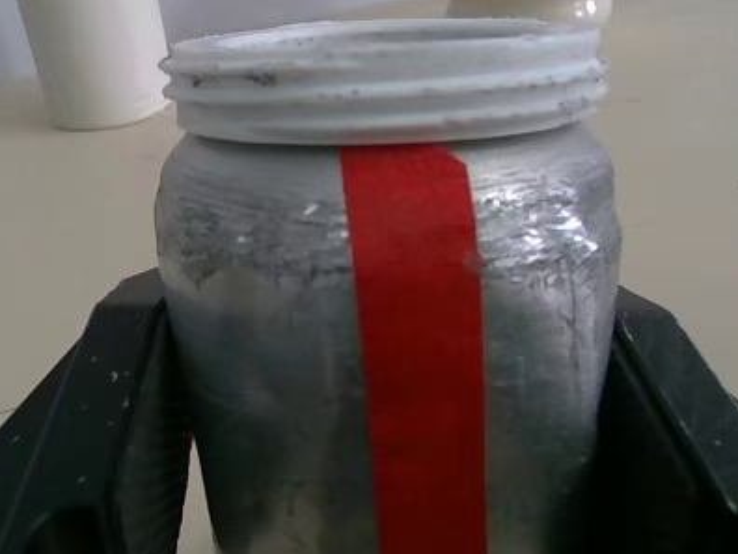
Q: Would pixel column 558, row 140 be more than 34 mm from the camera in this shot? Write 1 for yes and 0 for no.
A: 1
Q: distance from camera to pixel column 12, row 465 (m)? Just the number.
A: 0.061
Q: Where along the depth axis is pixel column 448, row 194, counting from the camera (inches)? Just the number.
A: 2.4
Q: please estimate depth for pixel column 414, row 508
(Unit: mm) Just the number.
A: 65
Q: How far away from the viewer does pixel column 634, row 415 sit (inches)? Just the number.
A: 2.7
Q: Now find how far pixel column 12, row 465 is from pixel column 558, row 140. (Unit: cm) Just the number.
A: 5.5
